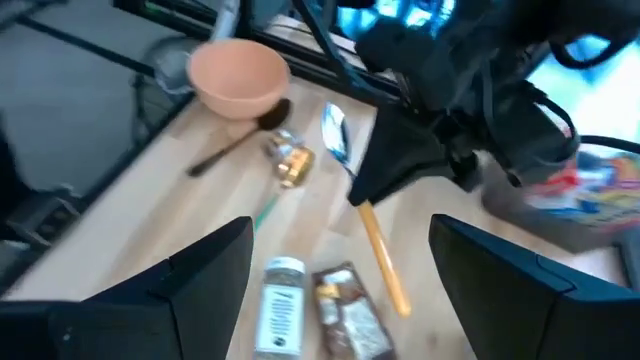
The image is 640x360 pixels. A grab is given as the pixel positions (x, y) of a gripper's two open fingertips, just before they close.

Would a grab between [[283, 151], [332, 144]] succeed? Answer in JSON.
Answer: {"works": false, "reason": "finger_hits_object"}

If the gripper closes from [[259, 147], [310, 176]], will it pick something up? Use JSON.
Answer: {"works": true}

